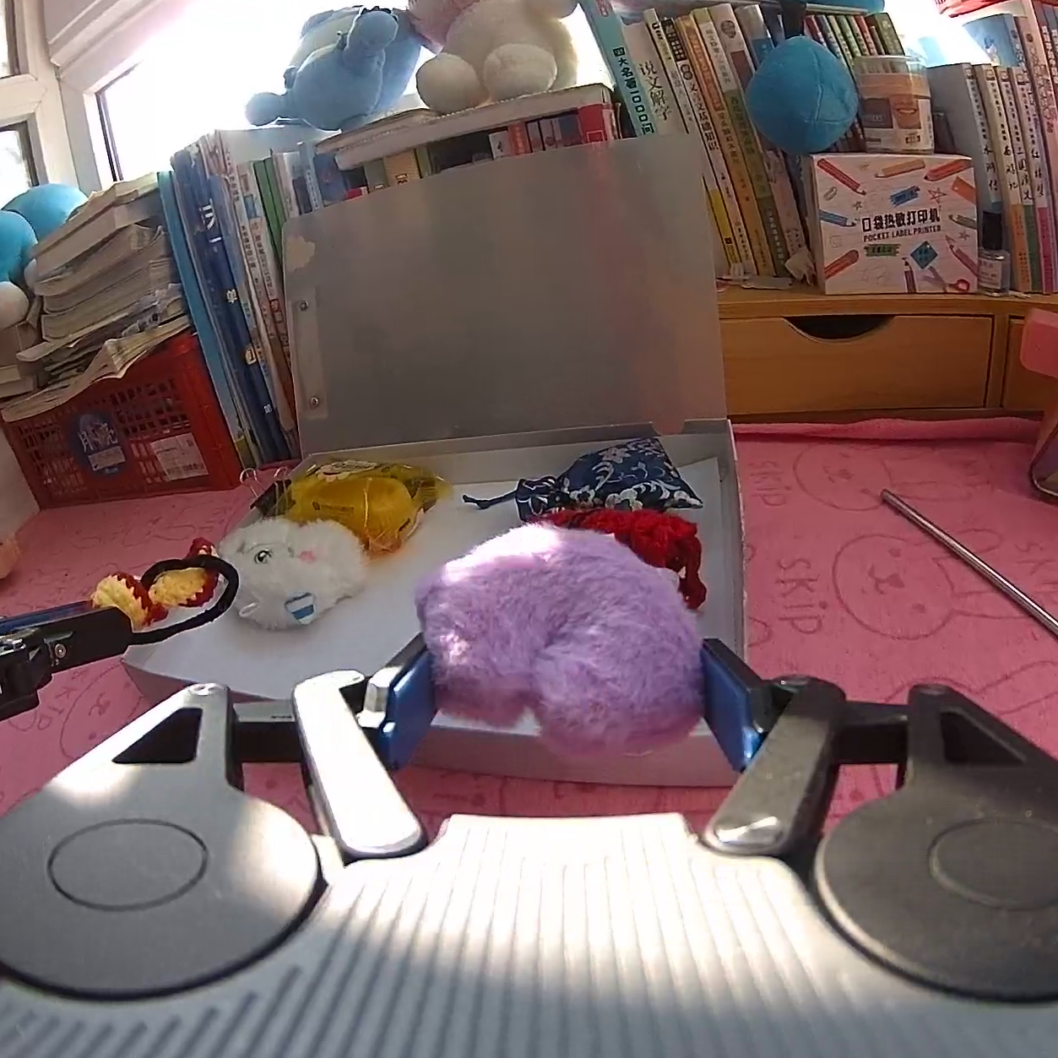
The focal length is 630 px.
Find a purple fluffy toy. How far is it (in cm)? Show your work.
Pixel: (559, 628)
Edges: (425, 639), (702, 639)
Size in pixels = 702 - 425 = 277 px
Actual size ≈ 5.8 cm
Distance = focal length · actual size / size in pixels = 630 · 5.8 / 277 = 13.2 cm
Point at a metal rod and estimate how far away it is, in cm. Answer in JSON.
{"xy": [1042, 617], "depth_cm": 22.6}
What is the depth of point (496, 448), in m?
0.407
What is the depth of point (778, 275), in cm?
43.5
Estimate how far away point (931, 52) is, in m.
0.318
